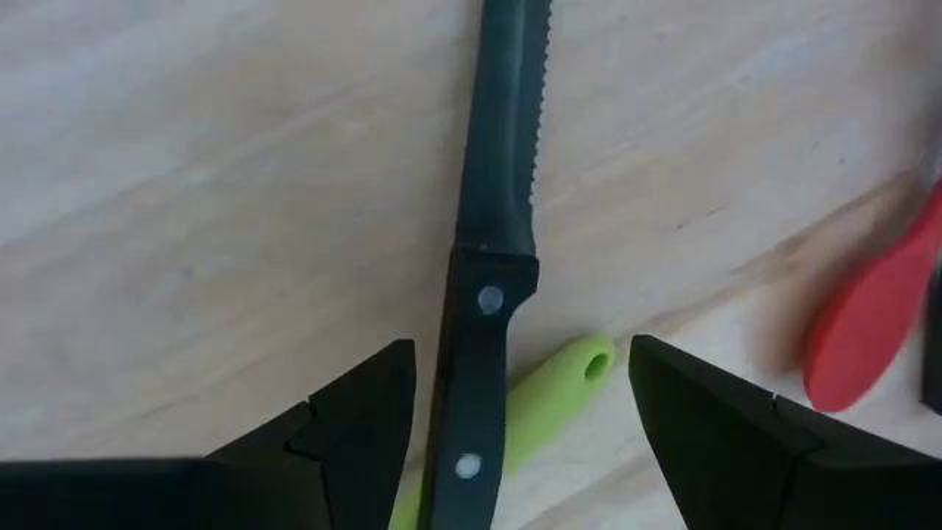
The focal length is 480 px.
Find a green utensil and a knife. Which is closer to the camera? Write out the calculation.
Green utensil: at (551, 396), depth: about 13.4 cm
Knife: at (492, 262), depth: about 10.7 cm
Depths: 10.7 < 13.4
Closer: knife
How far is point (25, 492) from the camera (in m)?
0.036
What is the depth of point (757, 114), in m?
0.137
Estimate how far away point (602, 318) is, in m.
0.143
